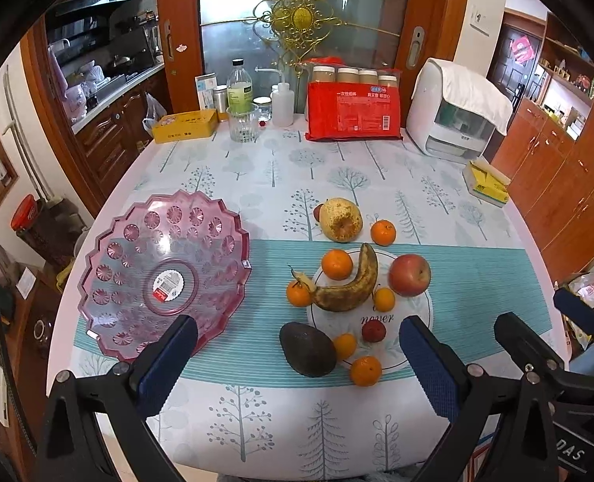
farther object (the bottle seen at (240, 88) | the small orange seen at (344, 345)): The bottle.
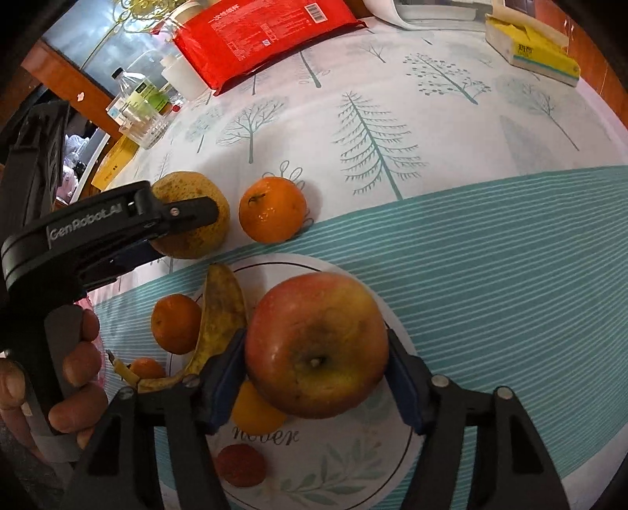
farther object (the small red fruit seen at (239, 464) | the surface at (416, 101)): The surface at (416, 101).
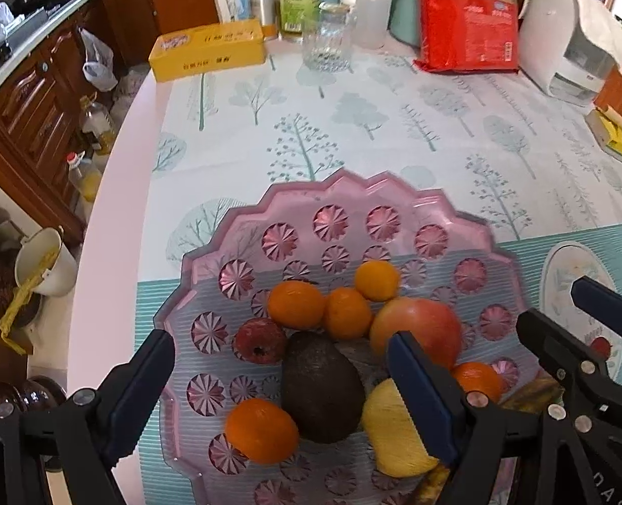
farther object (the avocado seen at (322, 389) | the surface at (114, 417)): The avocado seen at (322, 389).
